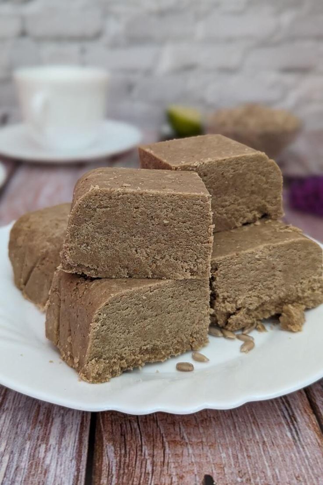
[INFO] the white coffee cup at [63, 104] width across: 3.6 inches
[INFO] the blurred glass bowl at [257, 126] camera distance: 29.8 inches
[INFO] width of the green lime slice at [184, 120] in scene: 1.7 inches
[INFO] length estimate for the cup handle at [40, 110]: 1.4 inches
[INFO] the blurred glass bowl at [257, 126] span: 3.4 inches
